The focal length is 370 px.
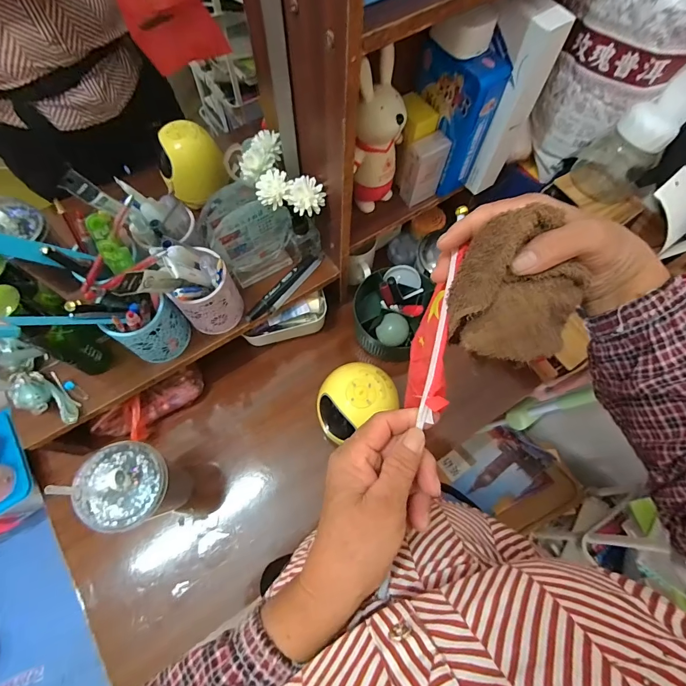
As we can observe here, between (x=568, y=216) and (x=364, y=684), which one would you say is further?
(x=568, y=216)

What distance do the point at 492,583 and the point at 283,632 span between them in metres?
0.12

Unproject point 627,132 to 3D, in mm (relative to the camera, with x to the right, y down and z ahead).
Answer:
(351, -260, 458)

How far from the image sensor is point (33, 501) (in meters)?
0.58

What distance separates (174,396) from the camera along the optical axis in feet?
1.97

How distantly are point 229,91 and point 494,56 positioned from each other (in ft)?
3.12

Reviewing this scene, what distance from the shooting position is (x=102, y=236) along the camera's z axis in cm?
43.5

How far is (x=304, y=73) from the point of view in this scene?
0.37 meters

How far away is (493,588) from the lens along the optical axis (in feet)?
0.67

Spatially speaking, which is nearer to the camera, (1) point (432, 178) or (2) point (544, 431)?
(1) point (432, 178)

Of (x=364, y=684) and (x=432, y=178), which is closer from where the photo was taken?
(x=364, y=684)

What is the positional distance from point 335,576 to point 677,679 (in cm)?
15.0

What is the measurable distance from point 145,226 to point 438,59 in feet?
1.37

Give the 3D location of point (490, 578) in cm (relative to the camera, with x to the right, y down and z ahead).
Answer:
(8.6, 13.6, 21.5)

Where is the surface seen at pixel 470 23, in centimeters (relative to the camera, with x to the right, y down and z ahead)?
(14.1, -35.3, 41.1)

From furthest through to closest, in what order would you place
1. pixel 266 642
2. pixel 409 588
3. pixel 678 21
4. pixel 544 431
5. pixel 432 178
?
pixel 544 431
pixel 432 178
pixel 678 21
pixel 409 588
pixel 266 642

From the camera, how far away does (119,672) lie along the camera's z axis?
490mm

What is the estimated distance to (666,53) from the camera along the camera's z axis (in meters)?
0.41

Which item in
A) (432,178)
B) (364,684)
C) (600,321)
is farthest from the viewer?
(432,178)

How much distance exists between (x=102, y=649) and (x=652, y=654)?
0.64m

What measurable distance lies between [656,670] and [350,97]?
41.5 cm

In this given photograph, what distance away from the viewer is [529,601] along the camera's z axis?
0.19 meters

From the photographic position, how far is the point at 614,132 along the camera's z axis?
1.549 feet
